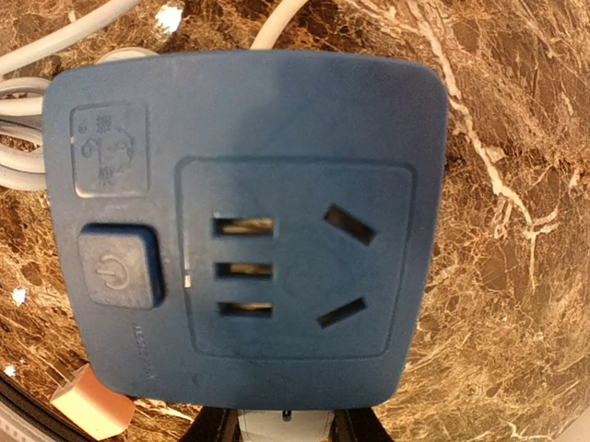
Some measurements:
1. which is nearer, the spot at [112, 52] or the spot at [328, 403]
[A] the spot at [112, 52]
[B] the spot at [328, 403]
[B] the spot at [328, 403]
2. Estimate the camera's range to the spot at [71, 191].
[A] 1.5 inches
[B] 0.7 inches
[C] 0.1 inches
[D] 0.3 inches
[A] 1.5 inches
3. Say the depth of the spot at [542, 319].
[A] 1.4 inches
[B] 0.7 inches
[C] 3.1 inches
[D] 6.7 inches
[D] 6.7 inches
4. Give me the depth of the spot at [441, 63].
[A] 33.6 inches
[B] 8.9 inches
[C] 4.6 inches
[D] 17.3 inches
[C] 4.6 inches
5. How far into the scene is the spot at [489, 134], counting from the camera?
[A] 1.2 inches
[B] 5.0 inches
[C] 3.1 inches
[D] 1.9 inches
[B] 5.0 inches
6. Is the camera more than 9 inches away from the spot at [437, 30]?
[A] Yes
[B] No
[B] No
